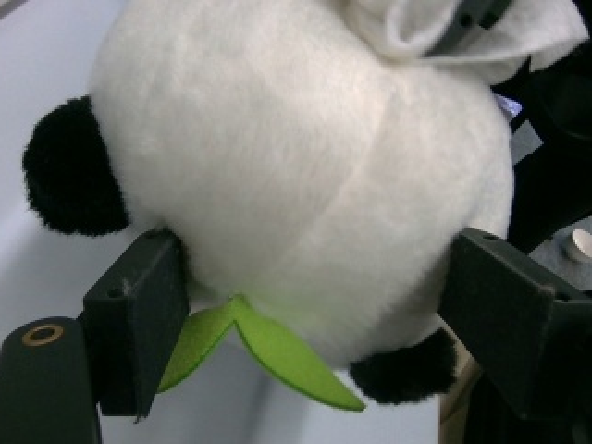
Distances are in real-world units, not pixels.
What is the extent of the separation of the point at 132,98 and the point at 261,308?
48mm

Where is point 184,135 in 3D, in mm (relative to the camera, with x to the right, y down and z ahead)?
(-20, -16, 72)

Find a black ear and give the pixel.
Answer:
(73,182)

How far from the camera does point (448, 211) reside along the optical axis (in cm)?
7.8

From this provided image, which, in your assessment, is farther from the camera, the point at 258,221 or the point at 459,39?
the point at 459,39

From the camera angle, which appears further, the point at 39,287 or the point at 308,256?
the point at 39,287

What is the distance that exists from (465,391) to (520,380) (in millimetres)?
317

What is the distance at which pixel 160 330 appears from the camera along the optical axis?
0.233 ft

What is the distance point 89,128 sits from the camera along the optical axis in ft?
0.274

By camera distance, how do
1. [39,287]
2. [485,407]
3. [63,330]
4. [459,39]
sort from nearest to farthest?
[63,330] < [459,39] < [39,287] < [485,407]

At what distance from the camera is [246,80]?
7.6cm

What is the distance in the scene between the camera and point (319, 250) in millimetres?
73

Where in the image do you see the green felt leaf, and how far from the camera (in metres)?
(276, 350), 0.077 metres

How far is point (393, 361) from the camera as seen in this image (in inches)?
3.58

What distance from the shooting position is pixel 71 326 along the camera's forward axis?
0.197ft

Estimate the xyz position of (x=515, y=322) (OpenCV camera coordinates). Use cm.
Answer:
(3.5, 1.6, 6.6)

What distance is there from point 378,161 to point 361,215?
0.033 ft

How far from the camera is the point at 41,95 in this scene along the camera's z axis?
21.8 centimetres

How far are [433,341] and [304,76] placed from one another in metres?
0.065
